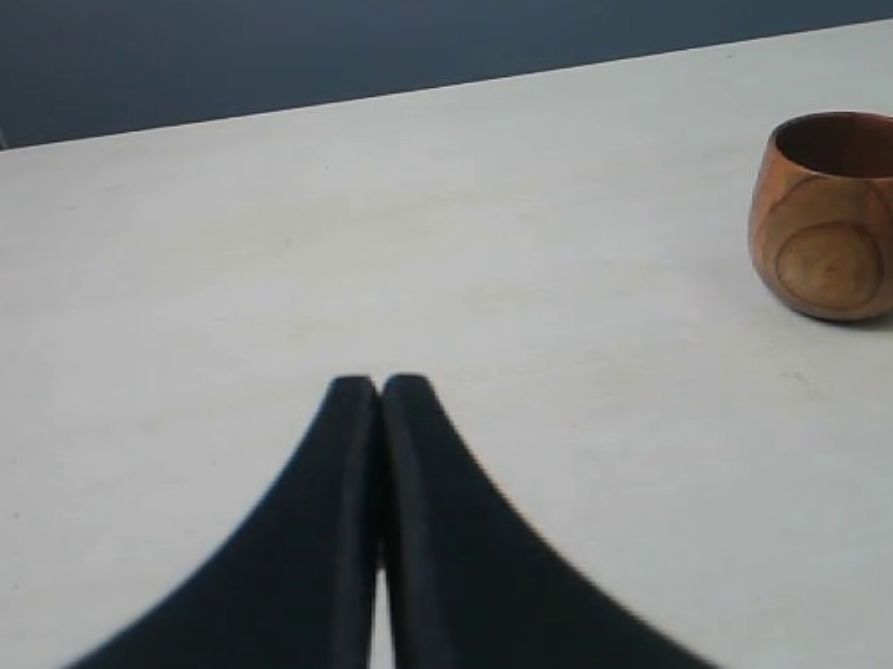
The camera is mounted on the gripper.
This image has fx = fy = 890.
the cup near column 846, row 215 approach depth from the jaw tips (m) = 0.239
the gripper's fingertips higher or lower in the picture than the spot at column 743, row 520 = higher
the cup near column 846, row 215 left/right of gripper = right
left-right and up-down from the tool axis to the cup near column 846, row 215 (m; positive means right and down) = 0.193, 0.059
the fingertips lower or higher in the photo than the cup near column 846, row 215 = lower
